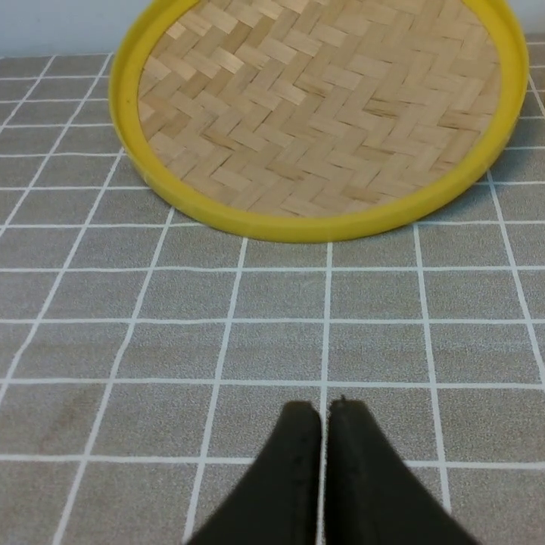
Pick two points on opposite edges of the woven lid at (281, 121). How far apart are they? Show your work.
True size ≈ 22.6 cm
Edges: (113, 121), (516, 121)
Apparent size = 516 − 113 = 403 px
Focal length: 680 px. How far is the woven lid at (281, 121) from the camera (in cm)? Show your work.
Distance = focal length × true size / apparent size = 680 × 22.6 / 403 = 38.1 cm
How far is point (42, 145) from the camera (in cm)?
42.8
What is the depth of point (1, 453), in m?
0.26
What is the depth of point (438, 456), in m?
0.25
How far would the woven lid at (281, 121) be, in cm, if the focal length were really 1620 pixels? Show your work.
Distance = focal length × true size / apparent size = 1620 × 22.6 / 403 = 90.8 cm
